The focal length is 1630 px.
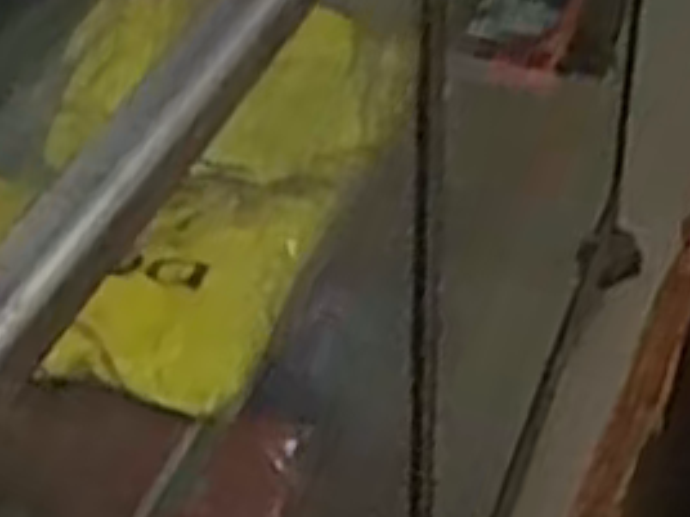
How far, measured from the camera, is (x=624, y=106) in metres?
1.847

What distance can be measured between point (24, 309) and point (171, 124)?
0.472ft

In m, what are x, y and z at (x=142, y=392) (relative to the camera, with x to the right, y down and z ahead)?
(-0.110, 0.073, 0.882)

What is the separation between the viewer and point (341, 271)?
109.2 cm

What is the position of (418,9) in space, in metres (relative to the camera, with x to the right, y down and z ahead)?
(0.064, -0.223, 1.478)

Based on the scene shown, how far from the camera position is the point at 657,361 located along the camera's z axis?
3.250 ft

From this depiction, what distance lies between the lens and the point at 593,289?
2.059m

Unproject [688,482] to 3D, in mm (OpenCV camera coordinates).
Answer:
(227, 150, 1116)

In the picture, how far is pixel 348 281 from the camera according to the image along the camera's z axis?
1.109 m

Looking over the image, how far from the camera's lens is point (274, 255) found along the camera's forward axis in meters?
0.938

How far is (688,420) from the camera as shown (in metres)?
1.112

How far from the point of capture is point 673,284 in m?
1.025

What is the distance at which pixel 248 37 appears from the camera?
73.2 centimetres

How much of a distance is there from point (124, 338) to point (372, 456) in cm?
43.0

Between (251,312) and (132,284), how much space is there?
68 millimetres
